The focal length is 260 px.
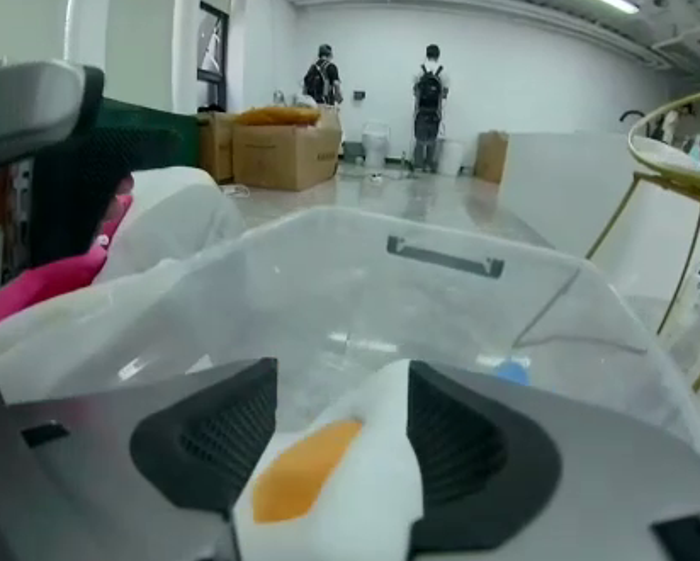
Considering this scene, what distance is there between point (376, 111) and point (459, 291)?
390.6cm

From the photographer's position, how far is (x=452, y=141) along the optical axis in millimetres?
2813

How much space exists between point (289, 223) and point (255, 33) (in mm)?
3438

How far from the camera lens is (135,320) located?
18.6 centimetres

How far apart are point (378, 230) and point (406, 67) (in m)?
3.984

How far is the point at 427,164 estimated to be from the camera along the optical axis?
311.6cm

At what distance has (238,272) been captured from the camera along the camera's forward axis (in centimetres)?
27.7

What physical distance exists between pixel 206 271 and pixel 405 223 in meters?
0.262

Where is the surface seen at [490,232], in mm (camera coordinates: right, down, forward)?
(720, -231, 1210)

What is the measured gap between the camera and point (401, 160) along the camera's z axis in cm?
359.8

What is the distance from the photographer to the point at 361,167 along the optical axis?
3.013m

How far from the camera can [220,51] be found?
2001 mm

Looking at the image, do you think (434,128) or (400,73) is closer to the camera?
(434,128)

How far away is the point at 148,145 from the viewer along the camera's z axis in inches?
4.60

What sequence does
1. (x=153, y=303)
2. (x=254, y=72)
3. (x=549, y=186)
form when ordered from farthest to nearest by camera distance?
1. (x=254, y=72)
2. (x=549, y=186)
3. (x=153, y=303)

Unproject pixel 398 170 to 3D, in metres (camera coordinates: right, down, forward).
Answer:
(0.612, -1.345, 2.963)

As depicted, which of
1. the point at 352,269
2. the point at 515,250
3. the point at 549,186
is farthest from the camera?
the point at 549,186

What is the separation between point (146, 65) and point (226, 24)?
1.349 metres

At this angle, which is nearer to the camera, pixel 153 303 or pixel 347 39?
pixel 153 303

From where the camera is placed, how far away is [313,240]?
0.385 meters

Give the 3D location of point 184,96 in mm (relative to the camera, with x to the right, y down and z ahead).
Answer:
(-1465, -1562, 1640)

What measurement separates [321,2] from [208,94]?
7.610ft

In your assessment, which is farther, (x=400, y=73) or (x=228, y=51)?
(x=400, y=73)
